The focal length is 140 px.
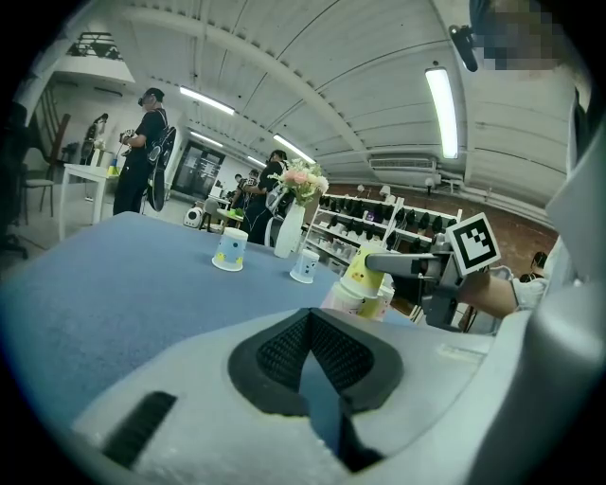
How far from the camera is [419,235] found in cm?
187.7

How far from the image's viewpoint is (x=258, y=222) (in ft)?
4.70

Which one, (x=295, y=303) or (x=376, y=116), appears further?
(x=376, y=116)

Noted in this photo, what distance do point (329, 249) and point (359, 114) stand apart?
2.61 metres

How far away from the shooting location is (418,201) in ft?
8.12

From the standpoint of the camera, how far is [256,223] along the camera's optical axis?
143.0 cm

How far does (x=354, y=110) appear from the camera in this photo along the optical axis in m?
1.76

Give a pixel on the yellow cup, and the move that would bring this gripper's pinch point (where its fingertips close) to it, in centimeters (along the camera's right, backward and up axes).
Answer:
(362, 274), offset (7.6, -10.0, -0.1)

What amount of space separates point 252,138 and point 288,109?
217.9 centimetres

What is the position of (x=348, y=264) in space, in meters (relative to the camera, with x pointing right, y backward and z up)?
(0.808, -2.722, -0.508)

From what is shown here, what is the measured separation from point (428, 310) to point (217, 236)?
60.8 cm

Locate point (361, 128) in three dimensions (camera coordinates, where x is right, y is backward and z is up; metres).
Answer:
(0.960, -2.107, 1.992)

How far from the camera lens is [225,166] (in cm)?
449.1

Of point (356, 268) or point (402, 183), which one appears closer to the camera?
point (356, 268)

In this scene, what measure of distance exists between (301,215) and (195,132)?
19.164 feet

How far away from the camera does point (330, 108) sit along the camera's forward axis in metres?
1.85

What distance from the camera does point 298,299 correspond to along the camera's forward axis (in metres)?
0.29

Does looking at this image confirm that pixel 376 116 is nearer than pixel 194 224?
Yes
